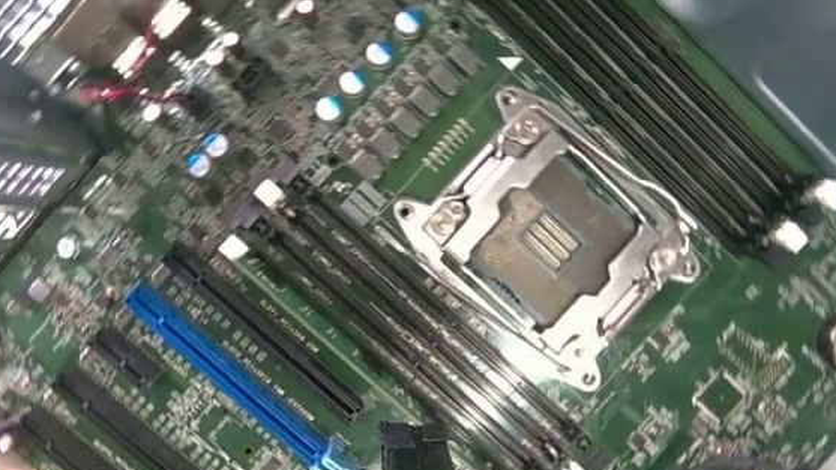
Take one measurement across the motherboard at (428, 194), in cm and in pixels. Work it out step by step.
Real size ~ 29.8 cm
Opposite edges: (8, 256), (791, 142)
Size in the image = sqrt((791 - 8)**2 + (256 - 142)**2) = 791 px
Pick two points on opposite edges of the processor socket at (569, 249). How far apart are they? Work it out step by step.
Real size ~ 8.4 cm
Opposite edges: (467, 165), (640, 307)
Size in the image = sqrt((640 - 467)**2 + (307 - 165)**2) = 224 px
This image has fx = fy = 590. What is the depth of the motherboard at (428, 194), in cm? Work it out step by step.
Distance = focal length * real size / size in the image = 590 * 29.8 / 791 = 22.2 cm
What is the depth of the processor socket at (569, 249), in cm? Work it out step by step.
Distance = focal length * real size / size in the image = 590 * 8.4 / 224 = 22.1 cm
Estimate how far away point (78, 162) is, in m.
0.207
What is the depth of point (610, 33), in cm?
21.6
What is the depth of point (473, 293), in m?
0.223
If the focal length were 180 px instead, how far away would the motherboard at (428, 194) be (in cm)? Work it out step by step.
Distance = focal length * real size / size in the image = 180 * 29.8 / 791 = 6.8 cm
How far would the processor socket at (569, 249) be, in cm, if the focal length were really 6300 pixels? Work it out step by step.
Distance = focal length * real size / size in the image = 6300 * 8.4 / 224 = 236.2 cm
